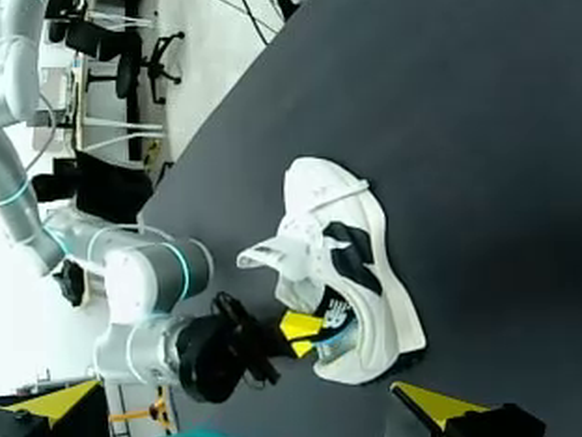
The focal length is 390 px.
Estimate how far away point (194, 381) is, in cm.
40.4
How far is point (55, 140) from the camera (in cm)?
325.9
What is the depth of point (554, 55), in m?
0.246
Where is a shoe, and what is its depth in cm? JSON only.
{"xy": [329, 258], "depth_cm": 41.0}
